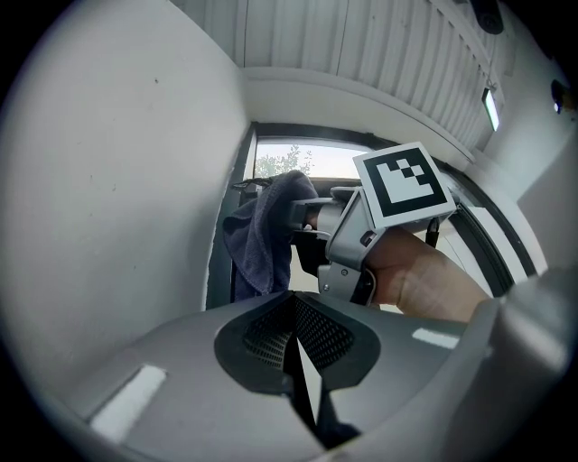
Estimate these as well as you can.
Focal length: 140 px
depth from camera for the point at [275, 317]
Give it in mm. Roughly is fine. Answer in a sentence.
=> The camera is 80 mm from the point at [275, 317].
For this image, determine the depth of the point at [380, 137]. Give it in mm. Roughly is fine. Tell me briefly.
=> Roughly 964 mm from the viewpoint.
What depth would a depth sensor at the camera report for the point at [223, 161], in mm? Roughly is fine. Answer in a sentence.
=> It's about 247 mm away.
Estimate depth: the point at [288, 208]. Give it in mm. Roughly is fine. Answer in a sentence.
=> Its depth is about 147 mm.
